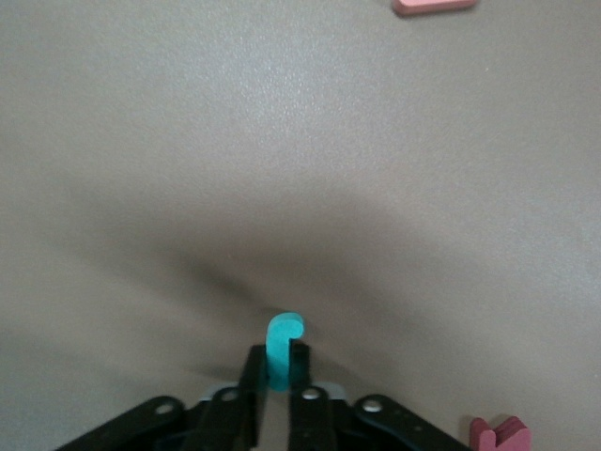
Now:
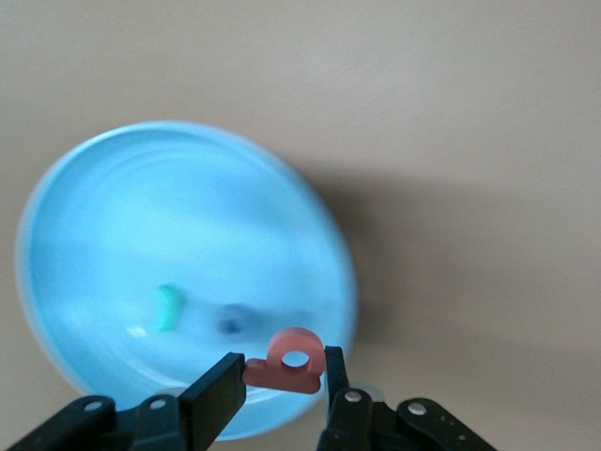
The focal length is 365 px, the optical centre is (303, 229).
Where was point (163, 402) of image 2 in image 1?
on the gripper
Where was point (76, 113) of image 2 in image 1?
out of view
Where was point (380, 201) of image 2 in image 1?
out of view
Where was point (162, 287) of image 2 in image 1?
out of view
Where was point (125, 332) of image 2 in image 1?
out of view
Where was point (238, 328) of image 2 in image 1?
out of view
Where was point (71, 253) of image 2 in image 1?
out of view
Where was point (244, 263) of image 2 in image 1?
out of view
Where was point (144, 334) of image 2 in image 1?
out of view
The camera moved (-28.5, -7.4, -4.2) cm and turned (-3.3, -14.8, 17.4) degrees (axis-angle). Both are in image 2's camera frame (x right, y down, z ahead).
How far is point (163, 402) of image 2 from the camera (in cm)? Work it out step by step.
In image 1: it moves with the camera, so can't triangulate
Depth by eye ≈ 11.0 cm
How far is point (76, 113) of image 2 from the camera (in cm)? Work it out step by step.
In image 1: out of view, so can't triangulate
Depth by eye ≈ 20.9 cm
